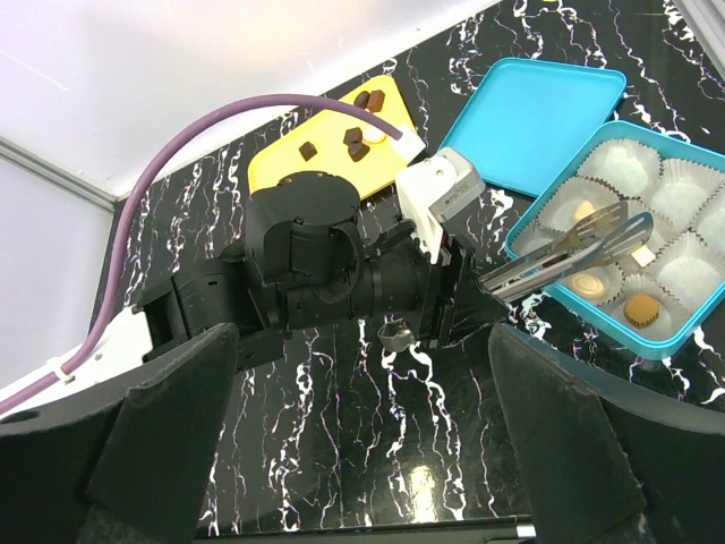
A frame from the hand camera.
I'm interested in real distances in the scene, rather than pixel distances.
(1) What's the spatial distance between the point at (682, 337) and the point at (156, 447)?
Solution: 42.0 cm
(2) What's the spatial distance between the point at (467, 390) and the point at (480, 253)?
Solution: 16.6 cm
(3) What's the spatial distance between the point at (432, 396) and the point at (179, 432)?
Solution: 43.3 cm
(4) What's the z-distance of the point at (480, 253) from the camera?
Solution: 54.5 cm
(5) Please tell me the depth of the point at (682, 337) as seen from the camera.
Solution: 37.3 cm
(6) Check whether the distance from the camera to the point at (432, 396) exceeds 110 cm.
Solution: No
